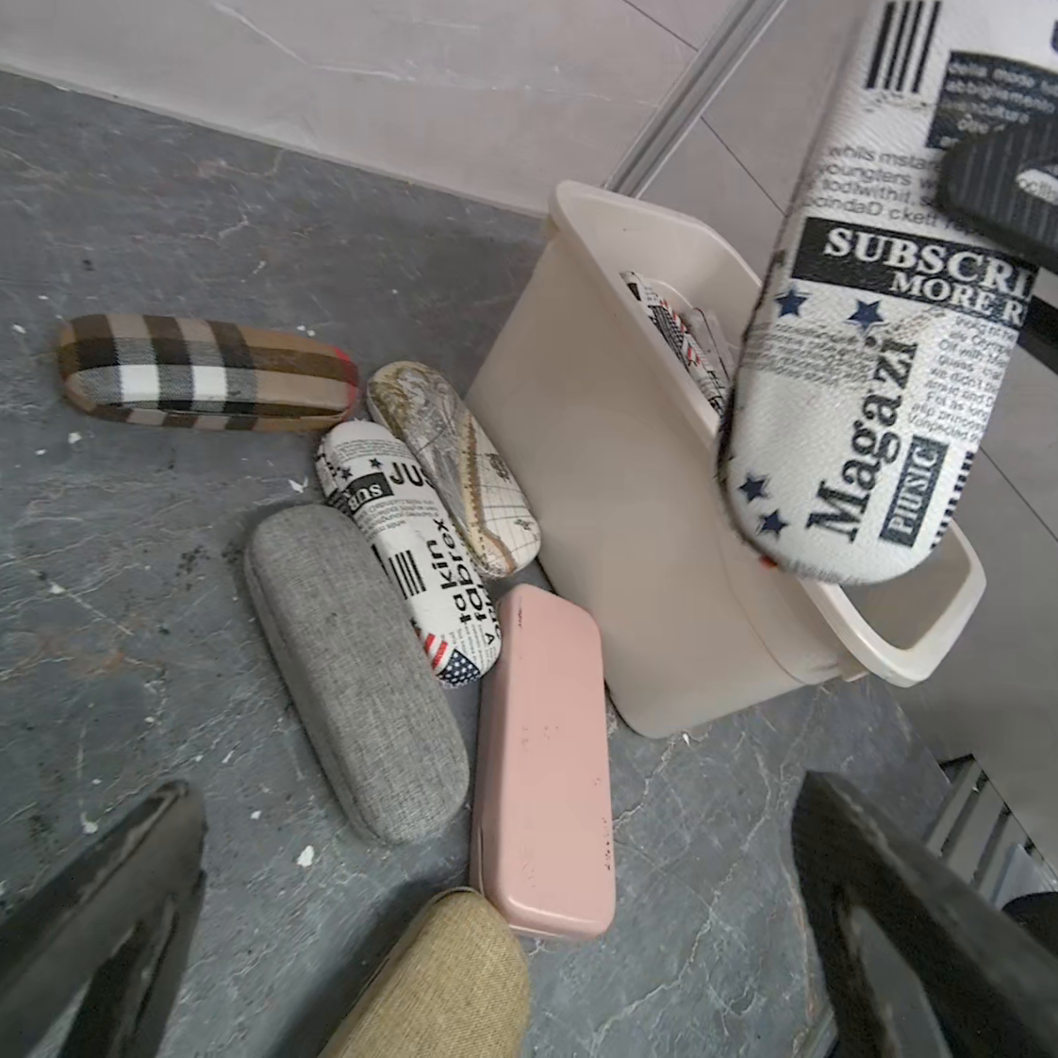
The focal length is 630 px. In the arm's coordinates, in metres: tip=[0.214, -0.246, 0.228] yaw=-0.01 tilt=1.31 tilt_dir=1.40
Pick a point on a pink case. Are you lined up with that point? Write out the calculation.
Pink case: at (539, 867)
Where the gripper would land if lowered straight down: (185, 1018)
Offset right in the image ≈ 0.132 m
Offset up in the image ≈ 0.056 m
Image right, in the arm's axes = (cos(yaw), sin(yaw)) = (cos(-0.01), sin(-0.01)) = (1.000, -0.010)
Image up, in the arm's axes = (-sin(yaw), cos(yaw)) = (0.010, 1.000)
Move = offset right × image right + offset up × image up = 0.132 × (1.000, -0.010) + 0.056 × (0.010, 1.000) = (0.133, 0.055) m
Goal = tip + move = (0.214, -0.246) + (0.133, 0.055) = (0.347, -0.191) m
Length of the move = √(0.133² + 0.055²) = 0.144 m
Lined up (within 0.02 m)? 0.144 ≥ 0.02, so no
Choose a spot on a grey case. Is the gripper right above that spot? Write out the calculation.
Grey case: at (351, 659)
Where the gripper would land if lowered straight down: (185, 1018)
Offset right in the image ≈ 0.024 m
Offset up in the image ≈ 0.120 m
Image right, in the arm's axes = (cos(yaw), sin(yaw)) = (cos(-0.01), sin(-0.01)) = (1.000, -0.010)
Image up, in the arm's axes = (-sin(yaw), cos(yaw)) = (0.010, 1.000)
Move = offset right × image right + offset up × image up = 0.024 × (1.000, -0.010) + 0.120 × (0.010, 1.000) = (0.025, 0.120) m
Goal = tip + move = (0.214, -0.246) + (0.025, 0.120) = (0.239, -0.126) m
Length of the move = √(0.025² + 0.120²) = 0.123 m
Lined up (within 0.02 m)? 0.123 ≥ 0.02, so no
